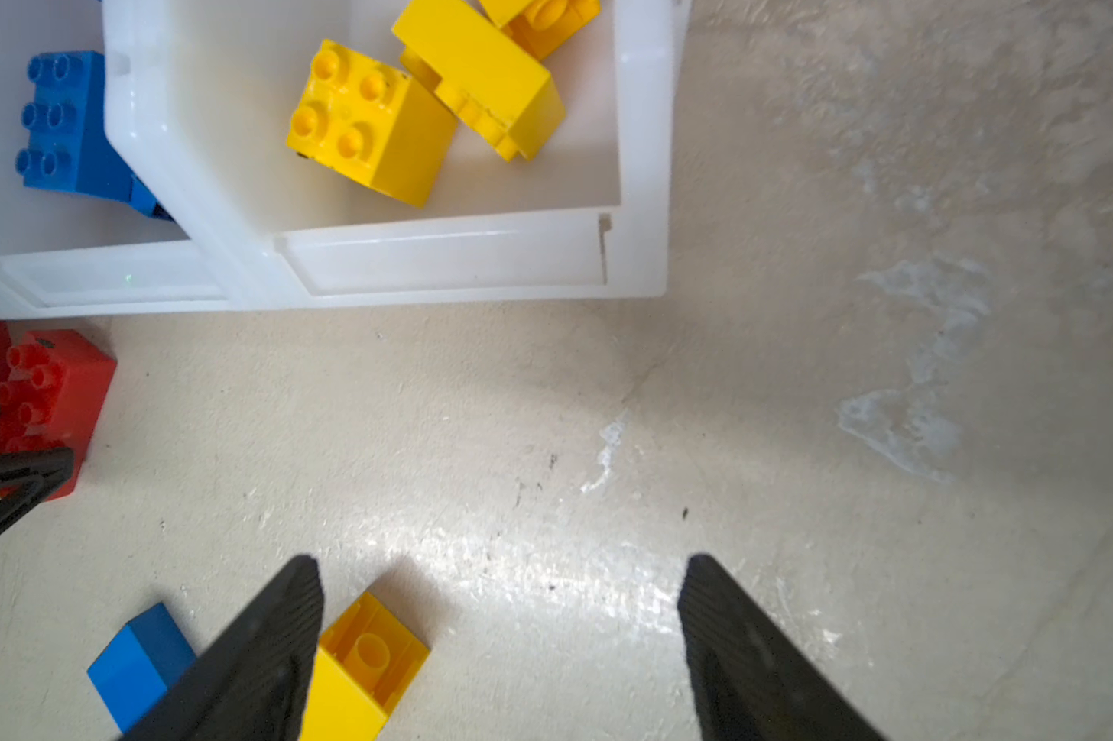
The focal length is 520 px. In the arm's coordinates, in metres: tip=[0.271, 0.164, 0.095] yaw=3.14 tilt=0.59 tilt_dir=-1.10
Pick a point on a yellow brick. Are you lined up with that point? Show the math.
Yellow brick: at (363, 672)
Where the gripper would land: (568, 471)
Offset right in the image ~ -0.061 m
Offset up in the image ~ -0.056 m
Image right, in the arm's axes = (cos(yaw), sin(yaw)) = (cos(3.14), sin(3.14)) = (-1.000, 0.002)
Image up, in the arm's axes = (-sin(yaw), cos(yaw)) = (-0.002, -1.000)
Move = offset right * image right + offset up * image up = -0.061 * (-1.000, 0.002) + (-0.056) * (-0.002, -1.000) = (0.061, 0.056) m
Target = tip + move = (0.271, 0.164) + (0.061, 0.056) = (0.332, 0.220) m
Length of the move = sqrt(0.061**2 + 0.056**2) = 0.083 m
Lined up (within 0.02 m)? 0.083 >= 0.02, so no
